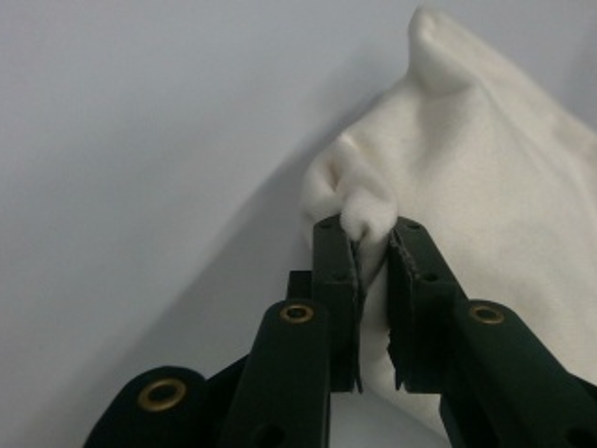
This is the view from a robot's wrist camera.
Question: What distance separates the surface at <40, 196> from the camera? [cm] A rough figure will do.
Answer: ~13 cm

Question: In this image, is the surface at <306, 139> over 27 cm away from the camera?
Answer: nope

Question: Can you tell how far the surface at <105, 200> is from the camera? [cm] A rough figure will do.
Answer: ~14 cm

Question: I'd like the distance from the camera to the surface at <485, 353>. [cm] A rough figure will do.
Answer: ~6 cm

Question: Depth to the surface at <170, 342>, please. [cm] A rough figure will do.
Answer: ~12 cm

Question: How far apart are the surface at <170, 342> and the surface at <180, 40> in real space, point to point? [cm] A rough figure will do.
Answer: ~13 cm

